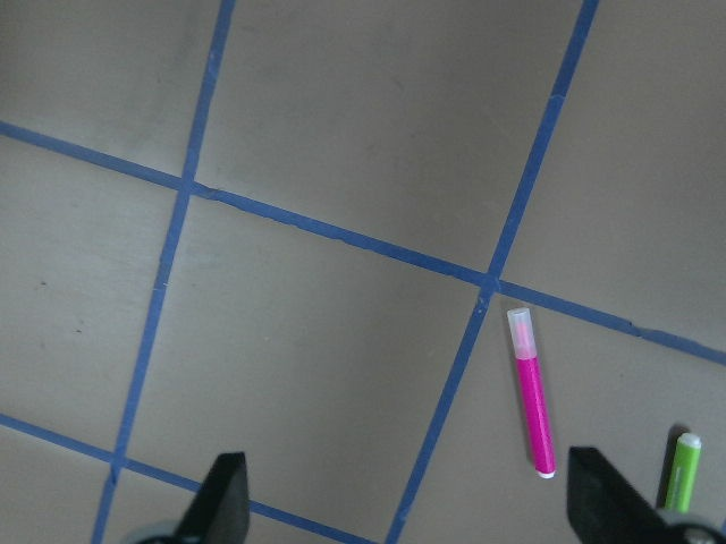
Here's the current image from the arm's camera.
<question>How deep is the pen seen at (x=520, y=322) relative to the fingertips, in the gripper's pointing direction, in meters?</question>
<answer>0.227 m in the pointing direction.</answer>
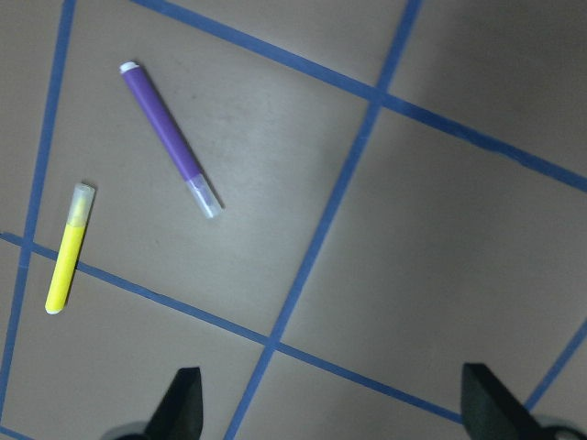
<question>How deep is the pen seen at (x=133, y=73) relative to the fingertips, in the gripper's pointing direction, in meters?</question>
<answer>0.177 m in the pointing direction.</answer>
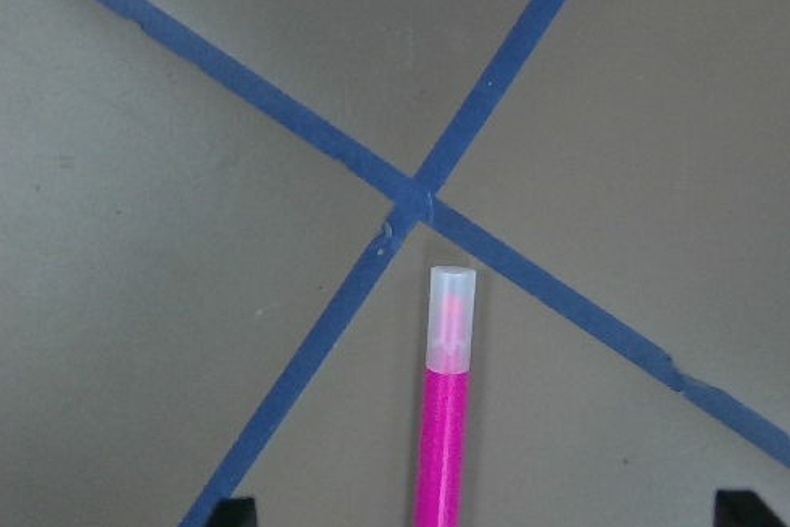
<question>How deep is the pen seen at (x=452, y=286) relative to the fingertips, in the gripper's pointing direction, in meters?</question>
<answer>0.094 m in the pointing direction.</answer>
